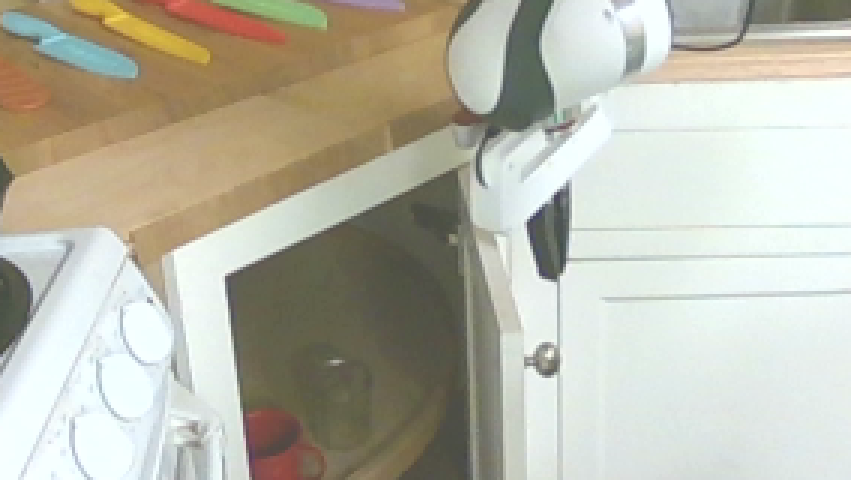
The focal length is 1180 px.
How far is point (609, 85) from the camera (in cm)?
89.3
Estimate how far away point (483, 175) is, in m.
0.98
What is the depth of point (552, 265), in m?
1.09
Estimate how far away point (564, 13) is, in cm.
86.3
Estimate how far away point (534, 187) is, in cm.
102.0
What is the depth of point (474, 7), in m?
0.85
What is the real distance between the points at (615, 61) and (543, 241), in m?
0.26
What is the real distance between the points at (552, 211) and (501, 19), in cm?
29.3
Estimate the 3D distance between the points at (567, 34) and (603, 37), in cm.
3.1
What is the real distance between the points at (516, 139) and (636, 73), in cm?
12.9
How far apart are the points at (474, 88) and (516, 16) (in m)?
0.07
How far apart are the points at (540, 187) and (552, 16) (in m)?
0.25
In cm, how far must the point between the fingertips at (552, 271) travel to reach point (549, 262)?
2.2
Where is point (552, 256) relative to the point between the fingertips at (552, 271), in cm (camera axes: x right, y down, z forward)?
-0.4, -1.7, -2.6
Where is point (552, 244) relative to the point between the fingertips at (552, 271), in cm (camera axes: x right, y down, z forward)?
-0.5, -2.9, -3.1
